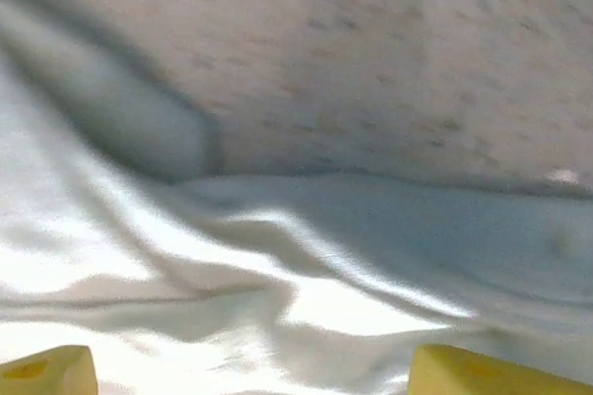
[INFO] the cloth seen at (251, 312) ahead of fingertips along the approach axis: 5 centimetres
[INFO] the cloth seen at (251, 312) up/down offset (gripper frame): 3 centimetres down
